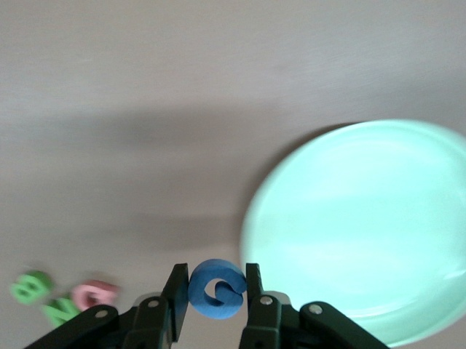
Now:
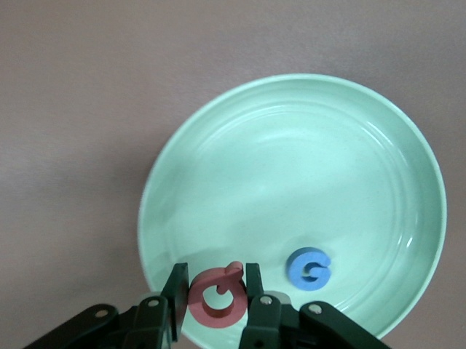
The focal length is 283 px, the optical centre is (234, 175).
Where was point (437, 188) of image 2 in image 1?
out of view
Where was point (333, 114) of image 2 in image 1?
[431, 158]
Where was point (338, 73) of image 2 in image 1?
[444, 124]
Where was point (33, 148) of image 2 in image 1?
[179, 121]
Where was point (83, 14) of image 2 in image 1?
[254, 23]
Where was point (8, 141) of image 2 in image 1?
[161, 110]
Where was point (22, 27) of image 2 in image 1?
[202, 23]
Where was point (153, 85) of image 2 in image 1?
[291, 95]
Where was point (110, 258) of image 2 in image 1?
[211, 223]
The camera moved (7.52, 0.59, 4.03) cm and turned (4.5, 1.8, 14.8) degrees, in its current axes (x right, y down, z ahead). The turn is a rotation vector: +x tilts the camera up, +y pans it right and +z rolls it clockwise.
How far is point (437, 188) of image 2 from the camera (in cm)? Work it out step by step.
In image 1: out of view, so can't triangulate
Depth ≈ 17.8 cm
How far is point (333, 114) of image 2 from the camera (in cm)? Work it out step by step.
In image 1: (431, 158)
Lens distortion: small
Corrected for the turn = (431, 158) rotated by (-4.5, -1.8, -14.8) degrees = (409, 133)
Shift in x = 409 - 333 = 76 px
Pixels from centre = 409 - 234 = 175 px
Depth = (focal length · move right - pixels from centre · move ahead) / shift = (283 · 7.52 - 175 · 4.03) / 76 = (2128.16 - 705.25) / 76 = 1422.91 / 76 = 18.7 cm
